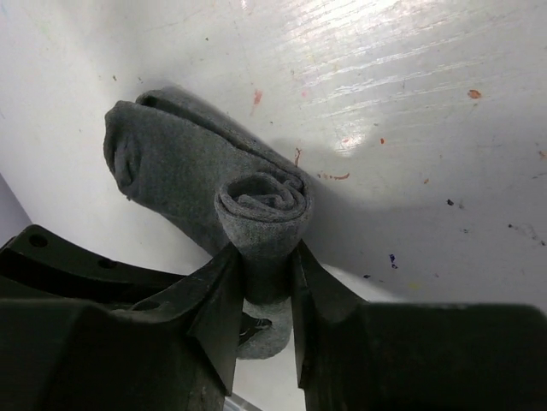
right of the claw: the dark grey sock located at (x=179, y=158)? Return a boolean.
False

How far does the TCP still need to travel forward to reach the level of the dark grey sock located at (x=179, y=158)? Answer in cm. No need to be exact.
Roughly 3 centimeters.

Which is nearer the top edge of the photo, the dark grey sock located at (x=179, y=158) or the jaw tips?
The dark grey sock located at (x=179, y=158).

